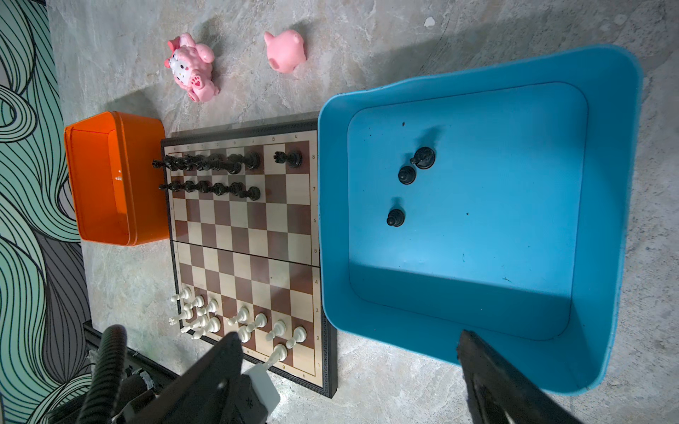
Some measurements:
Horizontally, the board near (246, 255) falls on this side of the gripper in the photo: left
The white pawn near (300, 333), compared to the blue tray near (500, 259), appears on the left side in the image.
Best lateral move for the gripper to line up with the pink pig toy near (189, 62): left.
